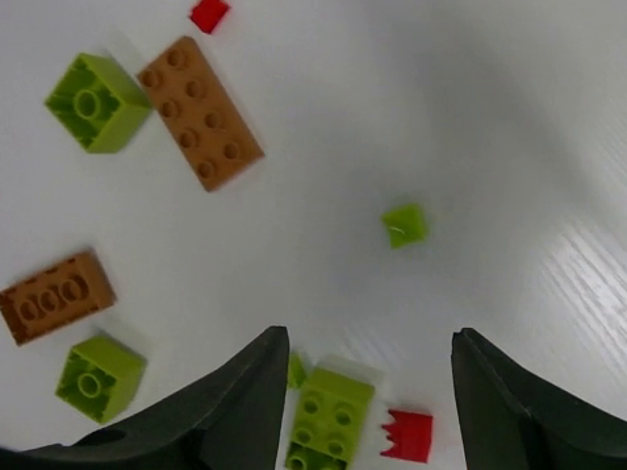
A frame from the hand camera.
If this photo were cropped to just its left half, would most of the orange-brown lego at (180,83) survive the crop?
Answer: Yes
Splitting the photo down the middle, which half would be wrong to throw away if the orange-brown lego at (180,83) is needed, right or left?
Answer: Left
